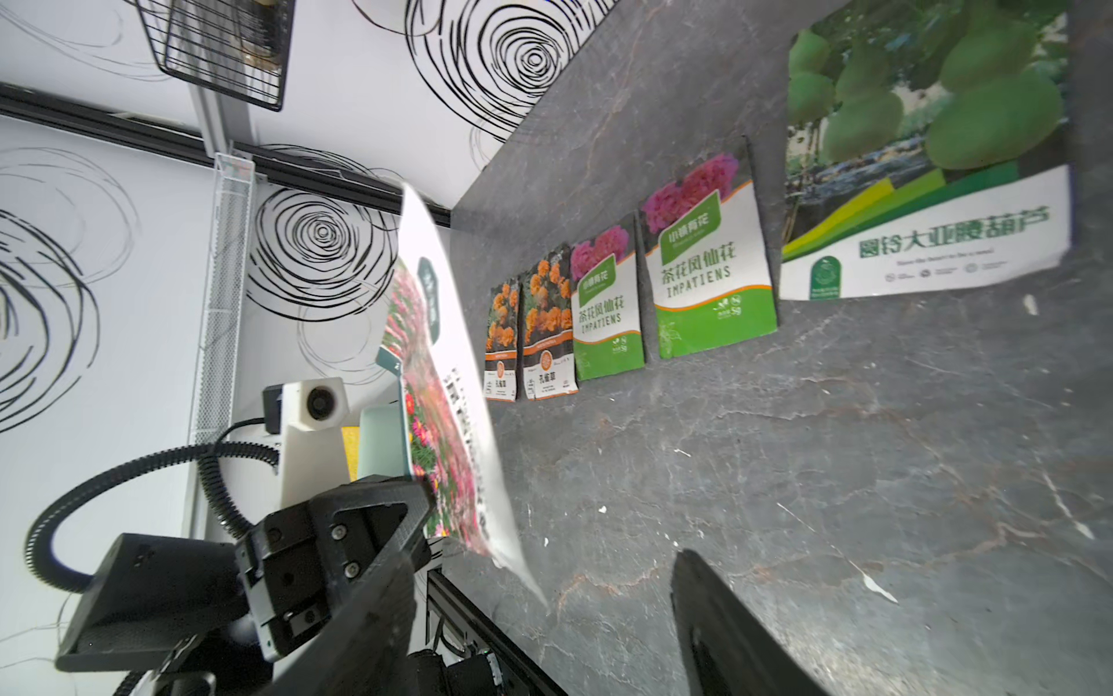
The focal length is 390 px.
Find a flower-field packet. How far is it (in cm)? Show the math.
Location: (697, 221)
Endpoints: (689, 169), (720, 345)
Size in the image = sqrt((720 - 689)**2 + (345 - 169)**2) = 179 px
Physical size ~ 14.3 cm
Distance = focal length * physical size / size in the image = 390 * 14.3 / 179 = 31.2 cm
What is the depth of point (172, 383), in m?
0.629
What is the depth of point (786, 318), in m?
0.263
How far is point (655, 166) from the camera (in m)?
0.373
